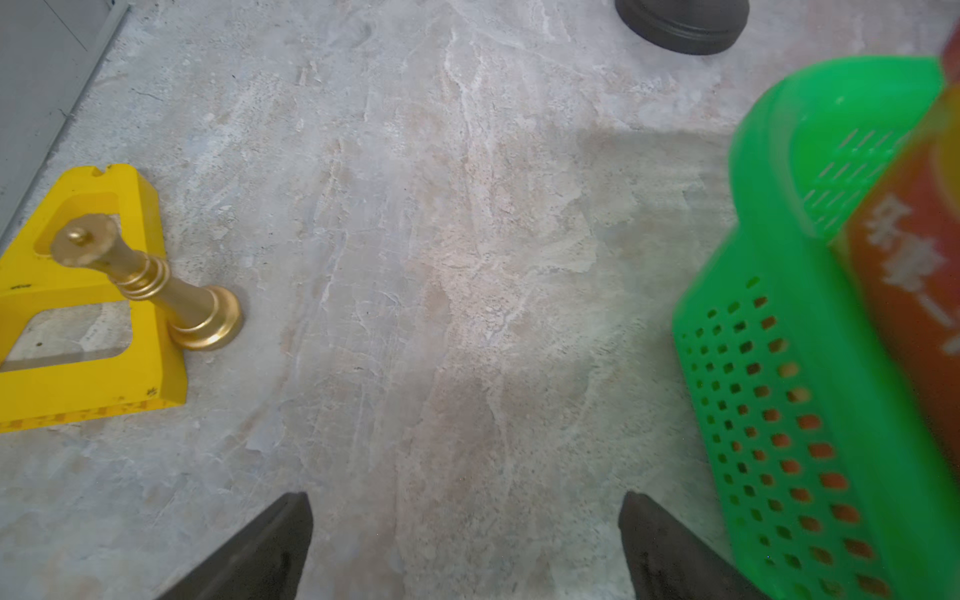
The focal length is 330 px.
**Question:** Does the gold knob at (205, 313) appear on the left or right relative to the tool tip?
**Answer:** Left

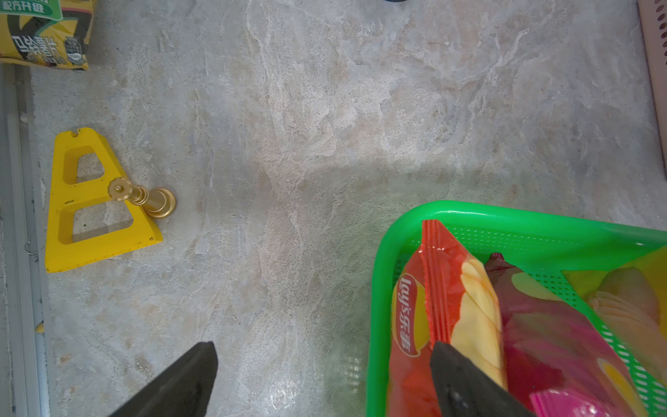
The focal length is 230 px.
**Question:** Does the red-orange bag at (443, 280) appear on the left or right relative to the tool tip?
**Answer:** Right

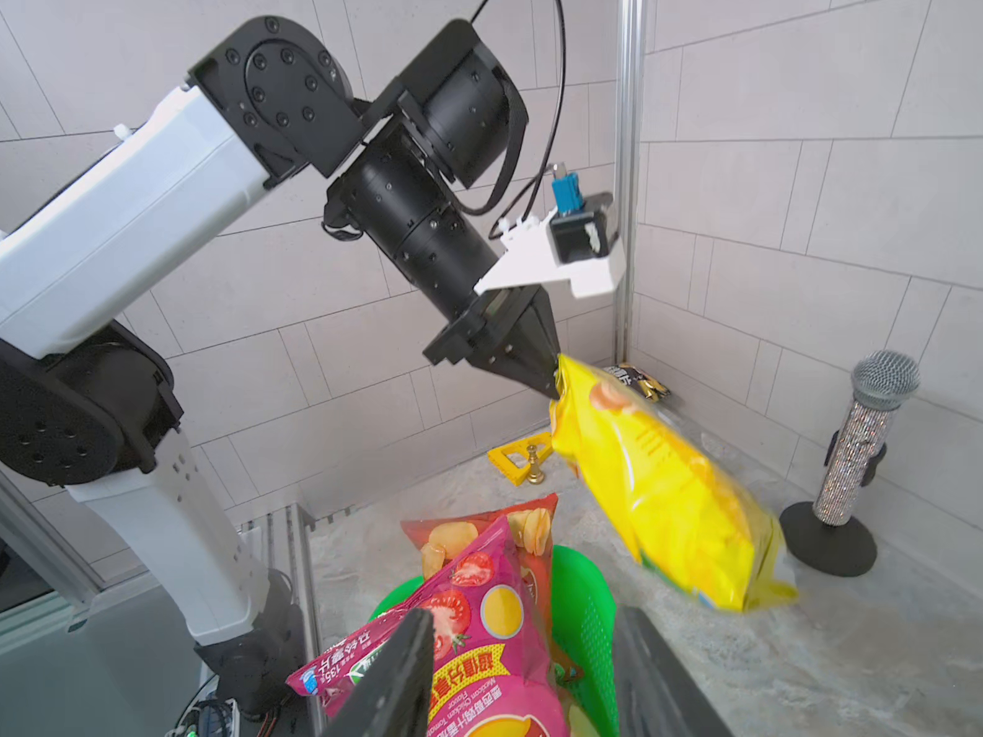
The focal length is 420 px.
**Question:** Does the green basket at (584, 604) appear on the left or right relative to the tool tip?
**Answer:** Right

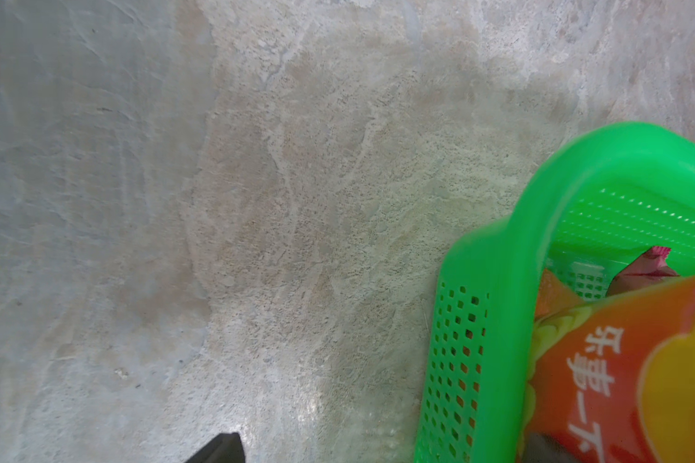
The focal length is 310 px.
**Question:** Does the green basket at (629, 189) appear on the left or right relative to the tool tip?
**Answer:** Right

